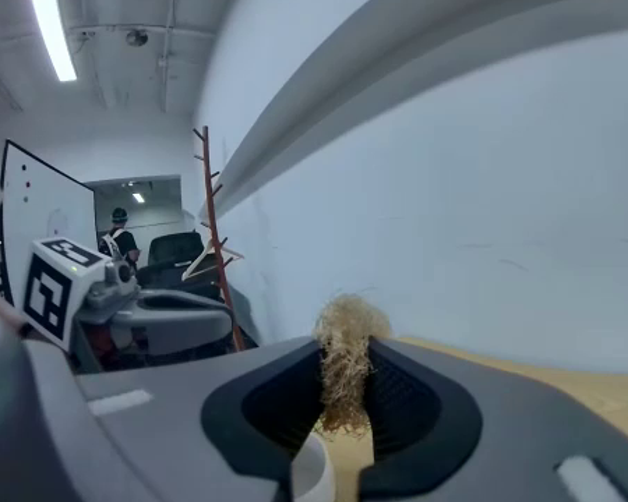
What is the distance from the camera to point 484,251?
1.023 feet

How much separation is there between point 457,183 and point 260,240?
1.046 metres

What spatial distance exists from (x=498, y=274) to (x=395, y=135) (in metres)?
0.365

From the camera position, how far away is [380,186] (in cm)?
48.0

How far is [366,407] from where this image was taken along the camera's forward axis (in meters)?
0.094

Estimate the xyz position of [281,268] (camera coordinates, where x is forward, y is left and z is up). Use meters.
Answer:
(1.041, 0.161, -0.086)

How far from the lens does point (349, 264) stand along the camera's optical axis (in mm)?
632

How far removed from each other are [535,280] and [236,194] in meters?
1.558

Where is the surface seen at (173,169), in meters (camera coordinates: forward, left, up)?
(2.596, 1.985, 1.083)

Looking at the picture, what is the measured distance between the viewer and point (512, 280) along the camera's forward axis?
0.907ft

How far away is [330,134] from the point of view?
58.4 cm

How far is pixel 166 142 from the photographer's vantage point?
252.3 cm

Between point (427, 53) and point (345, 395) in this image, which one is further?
point (427, 53)

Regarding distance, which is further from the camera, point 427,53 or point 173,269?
point 173,269

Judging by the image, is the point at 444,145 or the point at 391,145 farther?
the point at 391,145

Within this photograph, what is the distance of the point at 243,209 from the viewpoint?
1.349 metres

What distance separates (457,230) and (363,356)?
37.5 centimetres

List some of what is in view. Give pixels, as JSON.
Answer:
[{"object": "cup", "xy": [310, 478]}]
